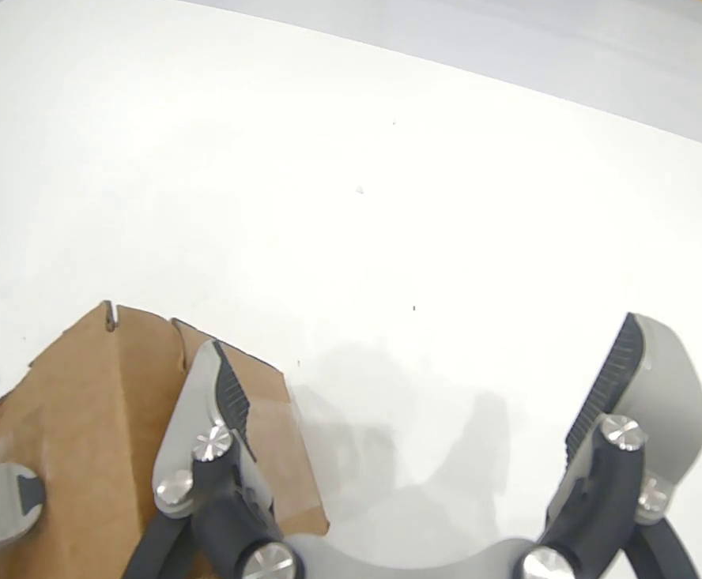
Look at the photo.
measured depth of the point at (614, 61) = 152.2 cm
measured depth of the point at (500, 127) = 32.5 cm
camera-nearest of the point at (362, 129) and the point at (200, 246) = the point at (200, 246)
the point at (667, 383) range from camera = 6.6 cm
